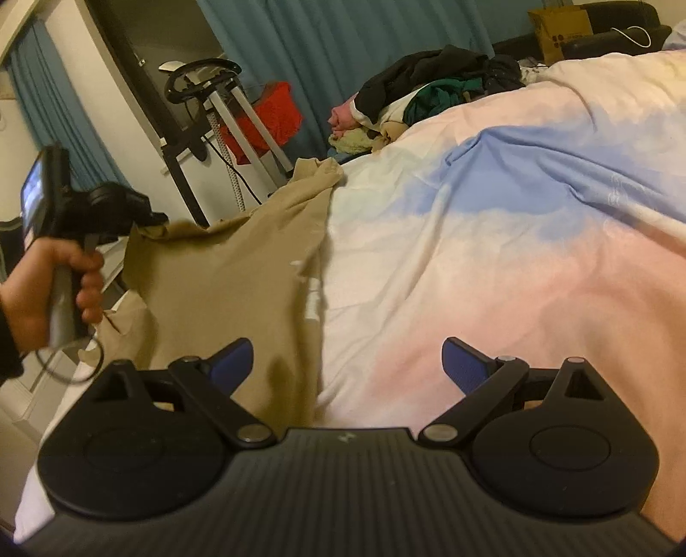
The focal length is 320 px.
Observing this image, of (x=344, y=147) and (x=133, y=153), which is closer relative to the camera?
(x=344, y=147)

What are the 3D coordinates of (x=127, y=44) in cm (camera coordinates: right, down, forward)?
(-128.5, -129.3, 115.9)

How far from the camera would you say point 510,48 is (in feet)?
3.658

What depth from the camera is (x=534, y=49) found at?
1.098 m

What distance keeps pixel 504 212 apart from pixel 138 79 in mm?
2002

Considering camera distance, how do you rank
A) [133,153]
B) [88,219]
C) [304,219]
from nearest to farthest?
[88,219] → [304,219] → [133,153]

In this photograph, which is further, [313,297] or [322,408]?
[313,297]

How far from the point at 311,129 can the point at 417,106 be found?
22.87 inches

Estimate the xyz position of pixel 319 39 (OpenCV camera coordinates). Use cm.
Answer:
(-13.1, -100.8, 114.5)

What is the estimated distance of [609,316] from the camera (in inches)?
4.63

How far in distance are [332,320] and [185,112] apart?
1804 mm

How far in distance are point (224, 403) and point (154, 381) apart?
2.7 centimetres

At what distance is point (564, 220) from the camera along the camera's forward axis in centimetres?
18.0

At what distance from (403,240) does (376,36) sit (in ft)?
4.464

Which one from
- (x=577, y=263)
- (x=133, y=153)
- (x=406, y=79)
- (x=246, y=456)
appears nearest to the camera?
(x=246, y=456)

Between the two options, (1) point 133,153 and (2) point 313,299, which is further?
(1) point 133,153

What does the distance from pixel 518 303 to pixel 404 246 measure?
10.1 cm

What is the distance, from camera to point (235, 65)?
0.967 metres

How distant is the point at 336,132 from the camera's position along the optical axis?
3.914 ft

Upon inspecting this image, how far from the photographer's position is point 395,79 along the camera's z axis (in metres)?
0.918

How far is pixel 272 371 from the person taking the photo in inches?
6.82

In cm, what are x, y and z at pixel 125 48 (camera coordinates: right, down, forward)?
(-130.0, -127.4, 116.8)

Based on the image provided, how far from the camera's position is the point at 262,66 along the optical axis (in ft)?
3.862
